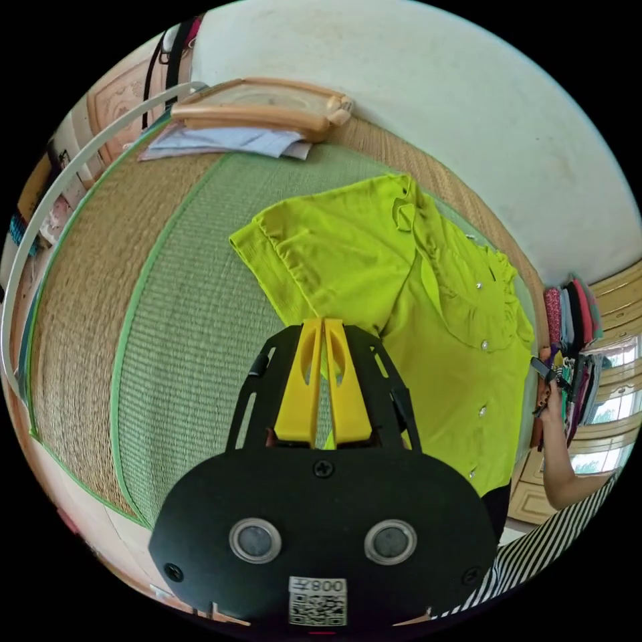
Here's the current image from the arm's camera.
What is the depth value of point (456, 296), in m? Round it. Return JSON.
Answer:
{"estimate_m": 0.28}
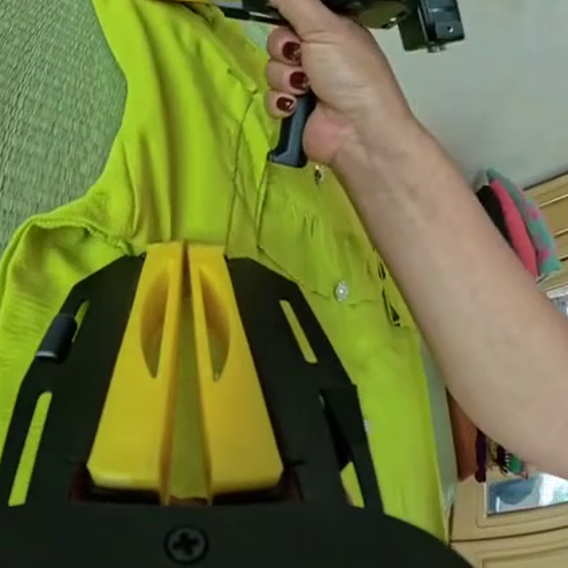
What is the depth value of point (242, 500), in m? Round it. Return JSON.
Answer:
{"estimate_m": 0.06}
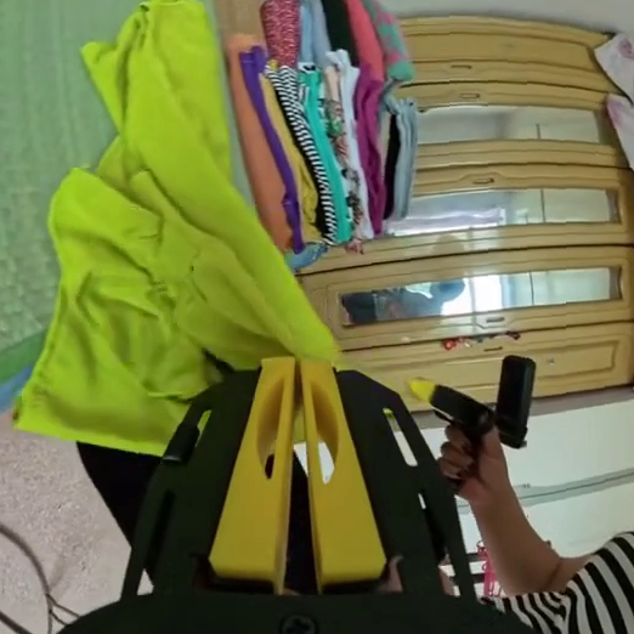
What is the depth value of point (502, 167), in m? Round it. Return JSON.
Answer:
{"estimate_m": 1.36}
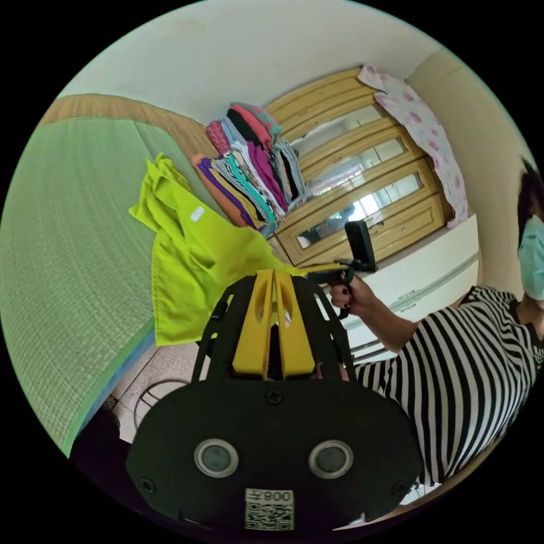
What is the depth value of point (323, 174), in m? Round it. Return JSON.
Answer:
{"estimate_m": 1.27}
